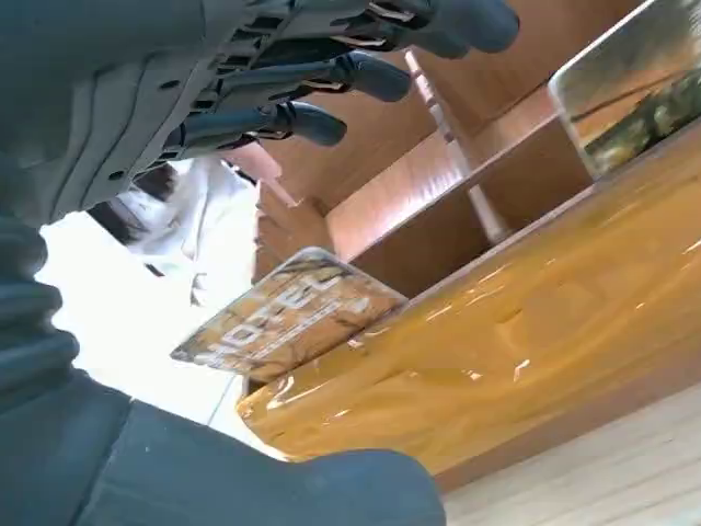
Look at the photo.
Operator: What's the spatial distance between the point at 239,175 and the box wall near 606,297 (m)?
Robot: roughly 0.968 m
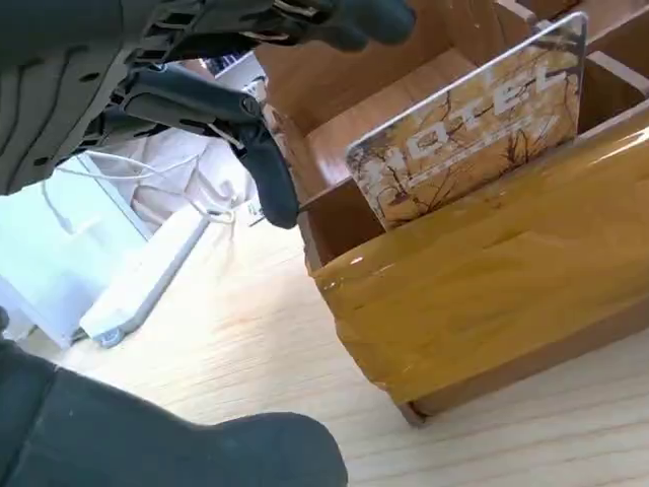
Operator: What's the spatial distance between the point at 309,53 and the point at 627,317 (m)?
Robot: roughly 0.196 m
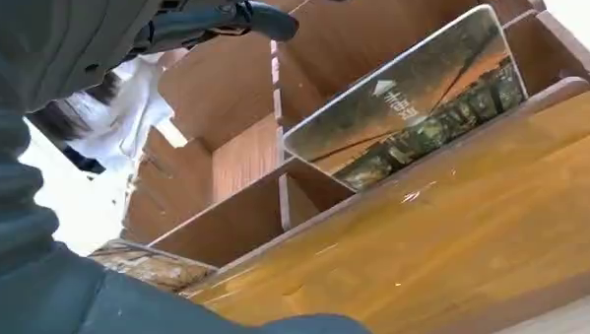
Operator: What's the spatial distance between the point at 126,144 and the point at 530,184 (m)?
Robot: roughly 0.958 m
